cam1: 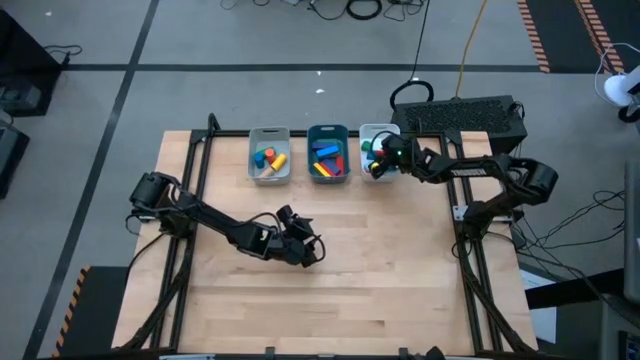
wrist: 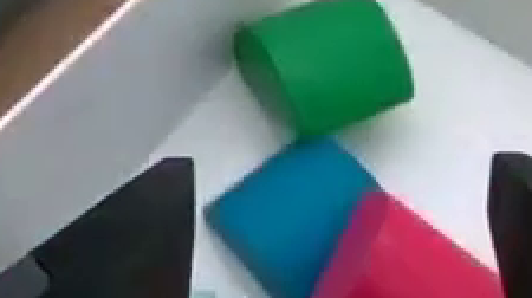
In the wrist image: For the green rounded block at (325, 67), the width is 3.7 centimetres.
